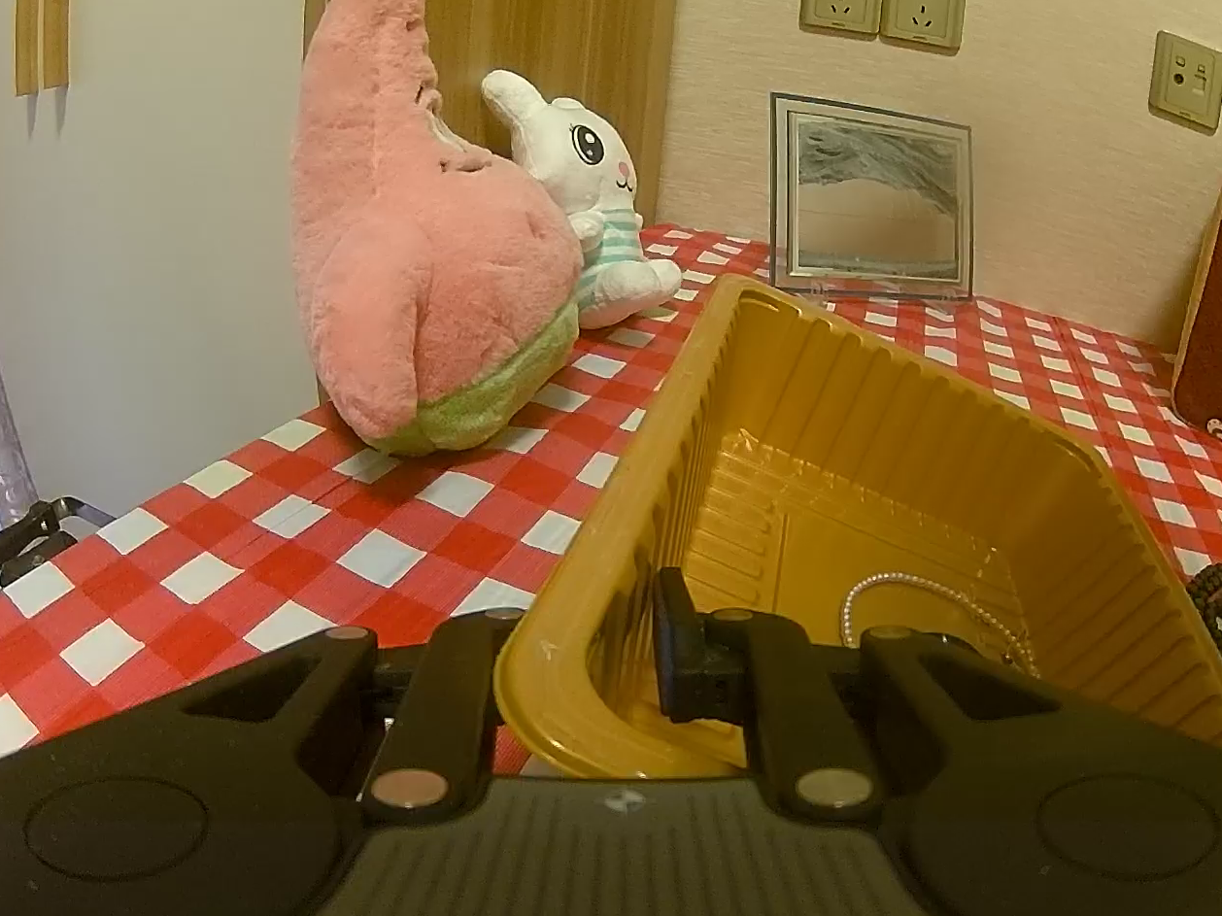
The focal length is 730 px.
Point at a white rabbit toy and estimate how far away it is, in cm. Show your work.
Pixel: (594, 207)
Edge pixels: (544, 97), (636, 313)
Apparent size = √((636 − 544)² + (313 − 97)²) = 235 px
Real size ≈ 16.1 cm
Depth = focal length × real size ÷ apparent size = 730 × 16.1 ÷ 235 = 50.0 cm
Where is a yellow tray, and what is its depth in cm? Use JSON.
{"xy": [1119, 527], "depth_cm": 24.9}
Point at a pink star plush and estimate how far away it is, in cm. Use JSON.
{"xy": [420, 255], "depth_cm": 28.1}
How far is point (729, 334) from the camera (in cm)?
28.7
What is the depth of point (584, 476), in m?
0.35
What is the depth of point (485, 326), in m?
0.30
